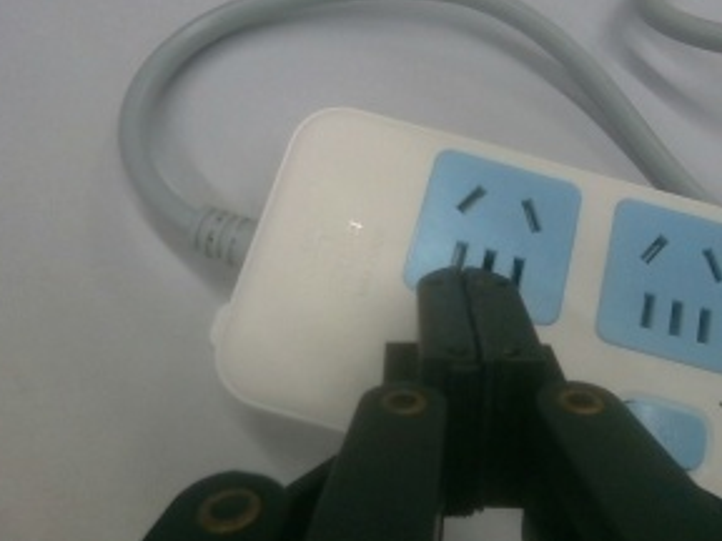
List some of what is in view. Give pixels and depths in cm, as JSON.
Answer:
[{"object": "white power strip", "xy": [322, 279], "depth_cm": 11.7}]

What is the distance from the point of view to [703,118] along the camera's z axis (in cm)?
15.9

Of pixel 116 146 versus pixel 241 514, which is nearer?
pixel 241 514

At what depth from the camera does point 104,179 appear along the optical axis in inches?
6.14

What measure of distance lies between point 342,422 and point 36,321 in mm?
88

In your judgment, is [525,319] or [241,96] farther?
[241,96]

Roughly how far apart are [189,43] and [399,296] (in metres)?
0.104

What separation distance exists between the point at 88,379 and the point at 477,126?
125 millimetres

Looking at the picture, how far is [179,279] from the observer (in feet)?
0.485

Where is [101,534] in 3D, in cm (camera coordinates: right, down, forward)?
(-6.0, 6.2, 13.1)

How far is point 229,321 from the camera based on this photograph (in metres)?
0.115

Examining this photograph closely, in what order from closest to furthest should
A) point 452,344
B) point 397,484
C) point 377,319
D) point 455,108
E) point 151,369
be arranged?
point 397,484, point 452,344, point 377,319, point 151,369, point 455,108

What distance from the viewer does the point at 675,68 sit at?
0.538 ft

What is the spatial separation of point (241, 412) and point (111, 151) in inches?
3.21

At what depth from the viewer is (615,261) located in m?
0.116

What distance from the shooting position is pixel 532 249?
117 mm

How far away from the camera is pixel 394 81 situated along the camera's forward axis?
0.539ft

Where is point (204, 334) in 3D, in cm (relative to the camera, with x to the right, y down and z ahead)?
(-4.0, 1.6, 14.4)
